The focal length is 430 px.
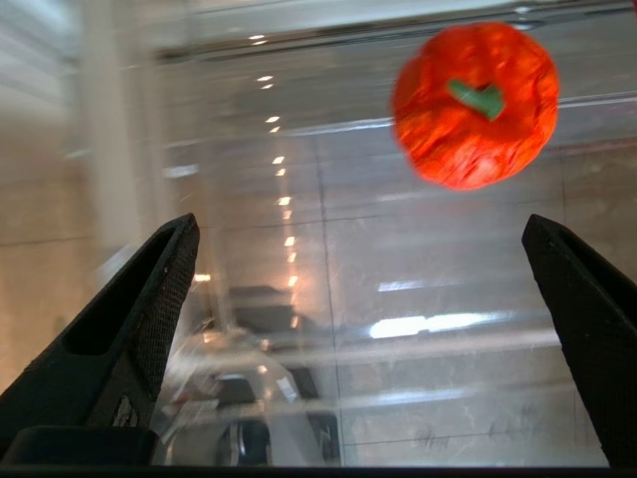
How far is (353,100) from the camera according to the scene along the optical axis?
0.983ft

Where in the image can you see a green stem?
(476, 106)

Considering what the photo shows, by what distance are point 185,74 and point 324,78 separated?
0.322 ft

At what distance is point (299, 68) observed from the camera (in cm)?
30.0

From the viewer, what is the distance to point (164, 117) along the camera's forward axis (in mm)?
309

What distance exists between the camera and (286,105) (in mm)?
303

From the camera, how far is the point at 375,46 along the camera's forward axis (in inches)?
11.63

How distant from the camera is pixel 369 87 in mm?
298

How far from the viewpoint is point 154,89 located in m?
0.305

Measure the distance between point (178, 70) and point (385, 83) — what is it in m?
0.146

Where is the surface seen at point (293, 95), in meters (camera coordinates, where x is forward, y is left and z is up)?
(0.302, 0.018, 0.101)

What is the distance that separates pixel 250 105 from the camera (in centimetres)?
30.5

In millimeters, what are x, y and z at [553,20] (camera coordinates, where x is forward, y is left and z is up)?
(286, -159, 148)
